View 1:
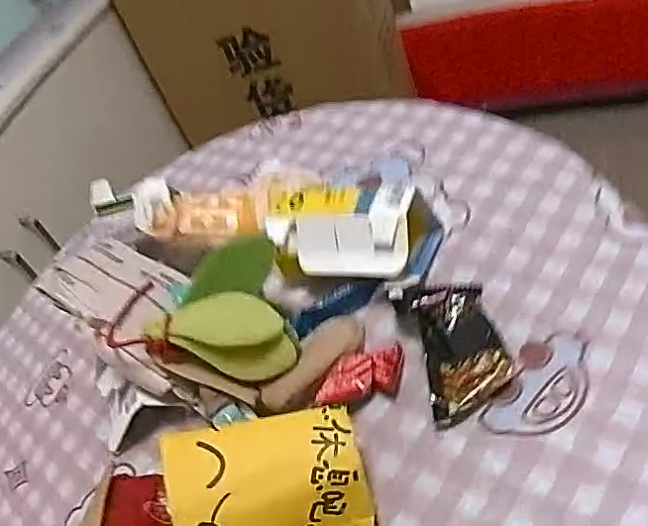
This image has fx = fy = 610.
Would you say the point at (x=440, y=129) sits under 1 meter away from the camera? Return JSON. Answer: {"value": true}
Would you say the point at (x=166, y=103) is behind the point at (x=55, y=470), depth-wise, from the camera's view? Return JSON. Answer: {"value": true}
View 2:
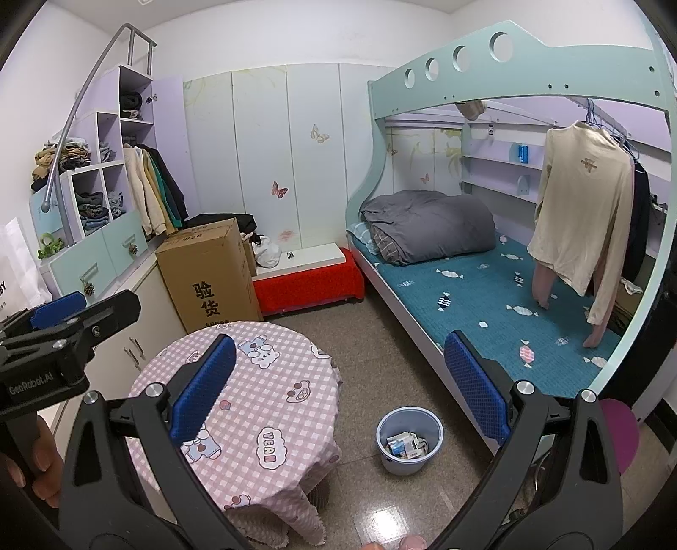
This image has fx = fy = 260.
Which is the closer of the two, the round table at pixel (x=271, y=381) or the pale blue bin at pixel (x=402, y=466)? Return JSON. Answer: {"value": "round table"}
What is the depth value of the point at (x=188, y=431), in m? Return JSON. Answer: {"value_m": 0.062}
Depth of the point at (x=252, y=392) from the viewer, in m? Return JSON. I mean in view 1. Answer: {"value_m": 0.323}
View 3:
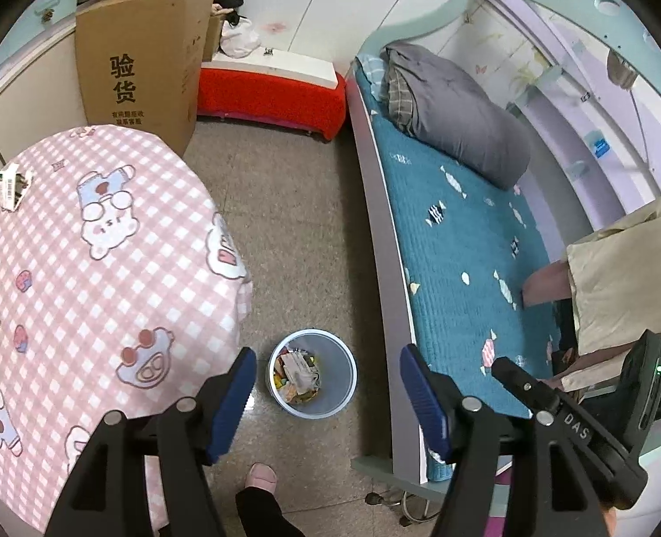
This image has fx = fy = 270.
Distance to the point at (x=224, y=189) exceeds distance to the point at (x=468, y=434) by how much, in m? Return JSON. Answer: {"value_m": 1.034}
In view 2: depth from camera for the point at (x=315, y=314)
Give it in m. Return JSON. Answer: {"value_m": 1.920}
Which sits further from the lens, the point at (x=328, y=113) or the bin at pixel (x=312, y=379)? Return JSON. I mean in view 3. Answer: {"value": "point at (x=328, y=113)"}
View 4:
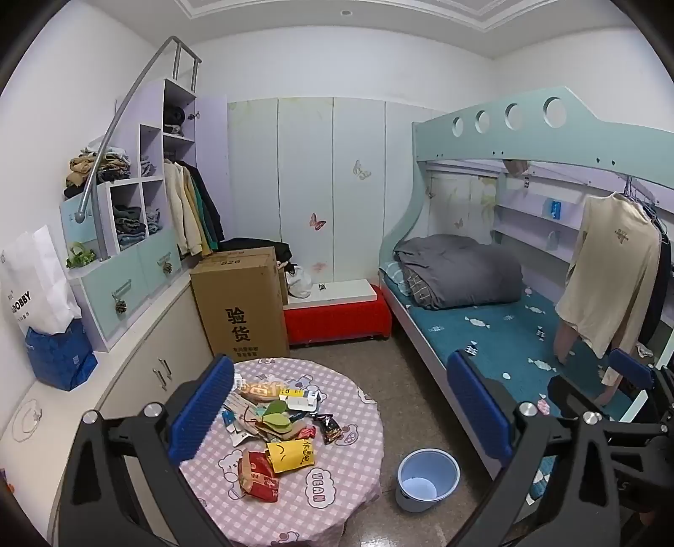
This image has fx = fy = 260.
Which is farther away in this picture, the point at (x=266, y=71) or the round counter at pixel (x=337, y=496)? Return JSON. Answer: {"value": "point at (x=266, y=71)"}
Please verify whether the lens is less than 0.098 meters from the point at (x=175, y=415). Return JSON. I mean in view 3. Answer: {"value": true}
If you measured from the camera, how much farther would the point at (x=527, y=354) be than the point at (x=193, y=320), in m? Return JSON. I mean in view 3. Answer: {"value_m": 0.586}
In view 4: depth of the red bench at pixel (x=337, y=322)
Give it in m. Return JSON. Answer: {"value_m": 1.828}
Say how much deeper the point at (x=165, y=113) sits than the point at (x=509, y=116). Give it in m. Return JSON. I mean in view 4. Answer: {"value_m": 0.308}
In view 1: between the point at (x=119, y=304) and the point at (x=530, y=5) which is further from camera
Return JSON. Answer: {"value": "point at (x=530, y=5)"}
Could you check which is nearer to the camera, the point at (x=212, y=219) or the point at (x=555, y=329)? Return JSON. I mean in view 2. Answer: {"value": "point at (x=555, y=329)"}
